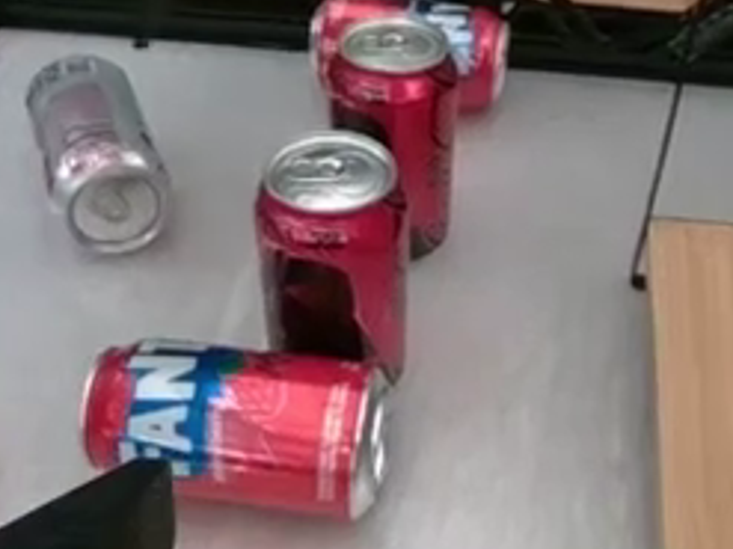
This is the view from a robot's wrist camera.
If the red Fanta can located at (x=262, y=422) were picked up and set down at the silver can located at (x=105, y=173), it would have traveled across the image to the left.
Considering only the image's vertical axis, the way the red Fanta can located at (x=262, y=422) lies from the silver can located at (x=105, y=173) is down.
